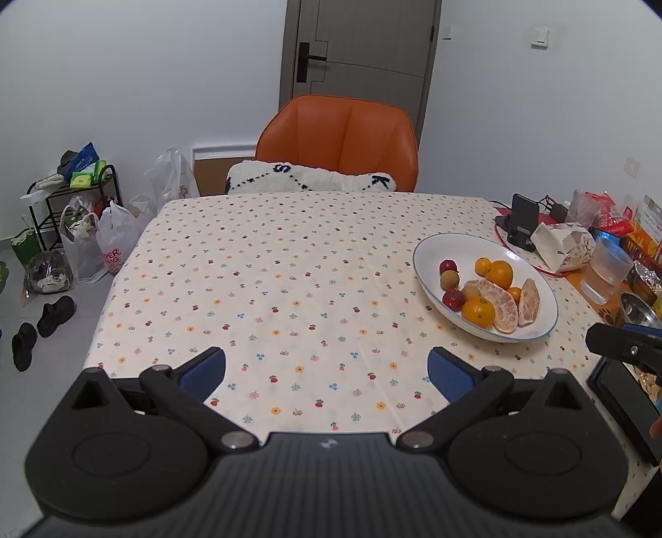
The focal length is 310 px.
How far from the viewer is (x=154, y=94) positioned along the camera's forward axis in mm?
1289

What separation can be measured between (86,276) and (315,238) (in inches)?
62.33

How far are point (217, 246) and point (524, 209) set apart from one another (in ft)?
1.882

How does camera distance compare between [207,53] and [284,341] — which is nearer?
[284,341]

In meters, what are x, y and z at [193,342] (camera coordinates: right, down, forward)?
(-0.135, 0.066, 0.283)

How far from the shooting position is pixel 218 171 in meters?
1.583

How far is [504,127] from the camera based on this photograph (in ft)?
3.557

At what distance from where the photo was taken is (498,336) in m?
0.273

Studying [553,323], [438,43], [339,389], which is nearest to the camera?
[339,389]

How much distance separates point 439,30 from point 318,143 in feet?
4.421

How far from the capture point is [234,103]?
1457 mm

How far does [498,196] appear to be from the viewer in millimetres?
1211

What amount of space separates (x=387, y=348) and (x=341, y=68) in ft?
5.507

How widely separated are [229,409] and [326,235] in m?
0.302

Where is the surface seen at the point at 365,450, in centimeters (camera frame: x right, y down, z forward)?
(0.8, 3.6, 5.6)

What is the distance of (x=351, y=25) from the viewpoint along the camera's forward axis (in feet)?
4.192

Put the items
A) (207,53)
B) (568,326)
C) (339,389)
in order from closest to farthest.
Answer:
(339,389) < (568,326) < (207,53)

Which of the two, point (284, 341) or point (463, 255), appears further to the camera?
point (463, 255)

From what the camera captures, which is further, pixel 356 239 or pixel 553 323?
pixel 356 239

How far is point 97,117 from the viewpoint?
4.063ft

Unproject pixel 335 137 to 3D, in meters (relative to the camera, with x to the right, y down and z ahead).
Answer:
(0.020, -0.424, 0.875)

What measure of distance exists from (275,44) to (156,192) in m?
1.023

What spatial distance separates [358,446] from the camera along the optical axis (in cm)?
5.7
